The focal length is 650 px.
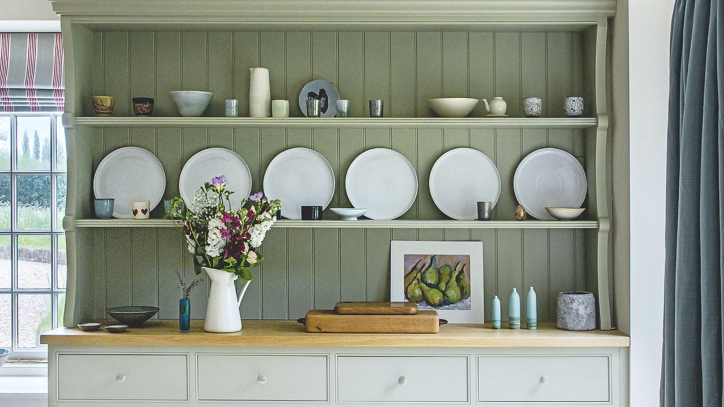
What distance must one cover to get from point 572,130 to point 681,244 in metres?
1.04

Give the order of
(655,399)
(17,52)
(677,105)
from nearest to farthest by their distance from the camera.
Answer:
(677,105)
(655,399)
(17,52)

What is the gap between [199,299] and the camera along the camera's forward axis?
295 centimetres

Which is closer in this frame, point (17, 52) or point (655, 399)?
point (655, 399)

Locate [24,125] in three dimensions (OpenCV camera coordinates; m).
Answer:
(-1.68, -0.39, 3.23)

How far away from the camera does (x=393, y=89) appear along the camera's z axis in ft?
9.73

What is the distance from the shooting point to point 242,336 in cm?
255

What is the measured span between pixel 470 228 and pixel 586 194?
0.54 metres

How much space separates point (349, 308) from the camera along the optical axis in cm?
263

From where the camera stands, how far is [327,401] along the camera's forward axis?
2.54 metres

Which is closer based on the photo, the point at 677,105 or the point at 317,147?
the point at 677,105

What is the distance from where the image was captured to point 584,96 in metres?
2.93

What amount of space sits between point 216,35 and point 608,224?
1.91 meters

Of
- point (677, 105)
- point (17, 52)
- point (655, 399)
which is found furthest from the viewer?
point (17, 52)

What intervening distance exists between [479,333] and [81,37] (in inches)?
83.0

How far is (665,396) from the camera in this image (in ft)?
6.98

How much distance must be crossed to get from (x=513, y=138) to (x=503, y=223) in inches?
18.0

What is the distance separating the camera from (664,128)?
2525mm

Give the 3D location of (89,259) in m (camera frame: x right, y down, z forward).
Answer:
(-1.22, 0.25, 2.91)

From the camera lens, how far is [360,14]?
2.71 m

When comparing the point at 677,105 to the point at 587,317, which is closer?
the point at 677,105

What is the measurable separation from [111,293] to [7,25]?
134 centimetres

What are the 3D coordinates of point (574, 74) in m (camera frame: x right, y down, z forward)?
(0.96, -0.59, 2.95)
